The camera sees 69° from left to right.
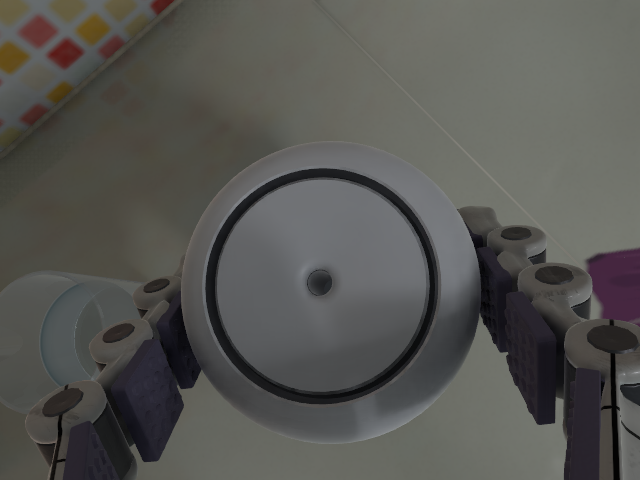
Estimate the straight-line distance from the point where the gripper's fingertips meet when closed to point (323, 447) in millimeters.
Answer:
177

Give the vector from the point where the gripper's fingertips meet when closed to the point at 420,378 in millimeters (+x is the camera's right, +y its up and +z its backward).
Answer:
(17, -18, 47)

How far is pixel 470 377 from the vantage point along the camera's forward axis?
0.913 ft

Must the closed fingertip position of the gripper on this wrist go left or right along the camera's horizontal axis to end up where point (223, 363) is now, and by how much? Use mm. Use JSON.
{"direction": "left", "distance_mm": 27}

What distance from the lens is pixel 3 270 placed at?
0.336 m

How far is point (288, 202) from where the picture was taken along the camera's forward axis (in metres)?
0.113

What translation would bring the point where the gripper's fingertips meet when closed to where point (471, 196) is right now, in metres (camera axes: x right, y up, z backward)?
(0.091, 0.039, -0.146)

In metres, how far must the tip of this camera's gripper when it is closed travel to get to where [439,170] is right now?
0.177

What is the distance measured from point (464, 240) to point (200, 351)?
0.068m

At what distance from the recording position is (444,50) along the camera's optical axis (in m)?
0.312

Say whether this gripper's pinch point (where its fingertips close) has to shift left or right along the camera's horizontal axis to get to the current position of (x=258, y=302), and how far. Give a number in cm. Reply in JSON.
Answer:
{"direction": "left", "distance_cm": 2.0}

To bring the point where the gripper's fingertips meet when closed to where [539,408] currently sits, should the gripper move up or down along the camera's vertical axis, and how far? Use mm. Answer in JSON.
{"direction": "down", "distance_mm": 22}

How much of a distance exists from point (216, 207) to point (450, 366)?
0.219 feet

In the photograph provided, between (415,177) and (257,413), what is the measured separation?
6.6 cm

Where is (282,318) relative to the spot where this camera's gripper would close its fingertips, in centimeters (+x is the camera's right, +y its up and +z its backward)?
(-1.4, -0.7, 4.1)

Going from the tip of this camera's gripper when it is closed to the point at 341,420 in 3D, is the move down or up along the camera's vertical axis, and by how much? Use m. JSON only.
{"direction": "down", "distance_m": 0.028}

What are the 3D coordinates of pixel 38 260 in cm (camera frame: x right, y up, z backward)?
(-20.1, -1.5, -33.3)

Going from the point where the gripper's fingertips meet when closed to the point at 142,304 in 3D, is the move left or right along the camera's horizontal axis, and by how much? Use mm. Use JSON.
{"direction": "left", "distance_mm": 56}

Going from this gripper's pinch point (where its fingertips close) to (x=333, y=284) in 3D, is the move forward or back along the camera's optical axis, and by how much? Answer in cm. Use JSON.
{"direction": "back", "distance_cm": 4.0}

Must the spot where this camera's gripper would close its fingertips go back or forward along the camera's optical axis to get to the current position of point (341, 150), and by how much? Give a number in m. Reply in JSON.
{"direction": "back", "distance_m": 0.035}
